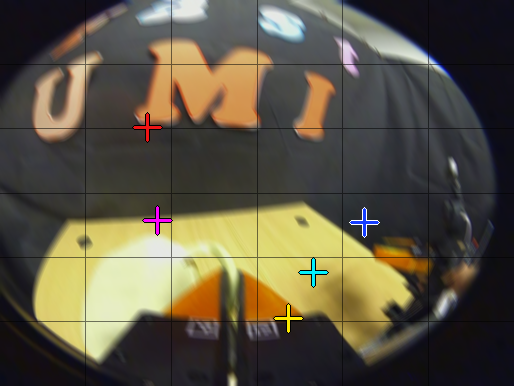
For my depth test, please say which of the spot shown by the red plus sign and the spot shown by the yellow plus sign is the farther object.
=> spot shown by the red plus sign
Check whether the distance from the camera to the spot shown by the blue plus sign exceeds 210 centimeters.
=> no
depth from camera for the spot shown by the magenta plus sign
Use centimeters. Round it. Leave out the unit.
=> 67
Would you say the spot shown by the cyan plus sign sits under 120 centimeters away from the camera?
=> yes
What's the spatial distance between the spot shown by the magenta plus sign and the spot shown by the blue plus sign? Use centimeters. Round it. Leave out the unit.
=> 130
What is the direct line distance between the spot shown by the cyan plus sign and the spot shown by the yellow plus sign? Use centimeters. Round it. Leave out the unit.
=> 58
